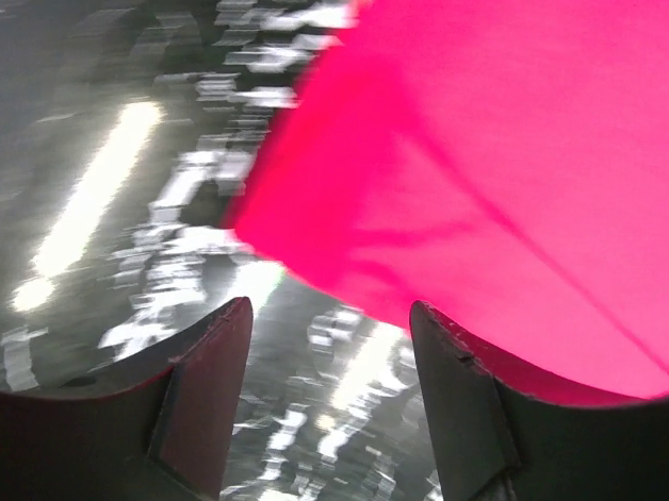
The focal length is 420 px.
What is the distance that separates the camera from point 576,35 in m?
0.237

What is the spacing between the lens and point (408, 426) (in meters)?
0.280

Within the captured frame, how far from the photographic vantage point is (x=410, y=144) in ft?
0.744

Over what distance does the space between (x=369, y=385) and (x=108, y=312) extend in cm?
15.7

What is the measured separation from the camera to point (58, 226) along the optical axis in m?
0.195

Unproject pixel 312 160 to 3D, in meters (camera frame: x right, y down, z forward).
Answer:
(-0.011, -0.047, 0.217)

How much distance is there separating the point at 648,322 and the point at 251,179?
312 mm

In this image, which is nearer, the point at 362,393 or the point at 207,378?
the point at 207,378

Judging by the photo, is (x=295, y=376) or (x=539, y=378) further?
(x=295, y=376)

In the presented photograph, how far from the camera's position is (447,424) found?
0.338ft

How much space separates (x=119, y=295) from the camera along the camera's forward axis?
210 millimetres

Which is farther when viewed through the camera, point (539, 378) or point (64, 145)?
point (64, 145)

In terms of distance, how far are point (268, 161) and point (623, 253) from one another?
252 millimetres

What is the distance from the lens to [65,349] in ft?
0.689

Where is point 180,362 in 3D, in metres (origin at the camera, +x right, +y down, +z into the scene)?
(-0.032, 0.023, 0.086)

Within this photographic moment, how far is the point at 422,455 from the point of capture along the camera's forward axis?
0.954 ft

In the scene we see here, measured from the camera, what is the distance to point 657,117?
0.265 m

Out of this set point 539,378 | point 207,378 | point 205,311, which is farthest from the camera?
point 205,311

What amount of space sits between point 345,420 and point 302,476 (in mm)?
48

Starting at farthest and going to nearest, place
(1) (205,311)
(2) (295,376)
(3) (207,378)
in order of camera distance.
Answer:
(2) (295,376) → (1) (205,311) → (3) (207,378)

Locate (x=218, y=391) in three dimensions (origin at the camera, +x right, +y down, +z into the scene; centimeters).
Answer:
(-3.1, 3.8, 10.9)

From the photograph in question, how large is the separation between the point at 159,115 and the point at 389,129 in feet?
0.377

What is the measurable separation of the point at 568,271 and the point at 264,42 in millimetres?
236
